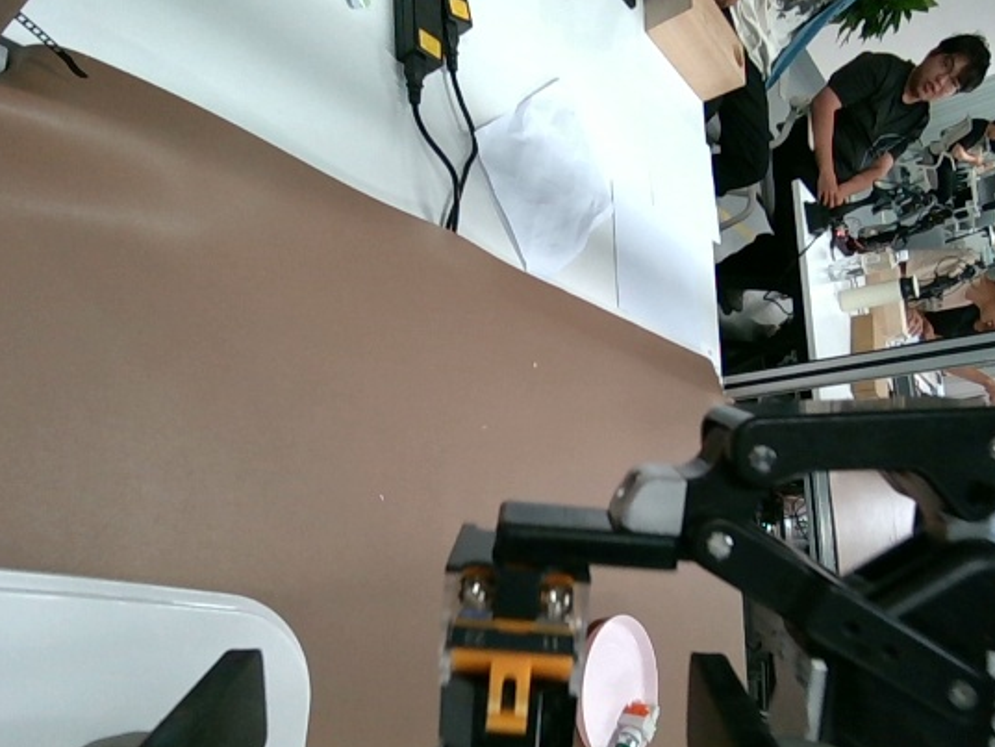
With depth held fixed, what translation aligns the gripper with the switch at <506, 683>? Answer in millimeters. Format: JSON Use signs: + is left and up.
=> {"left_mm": -7, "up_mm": 9}
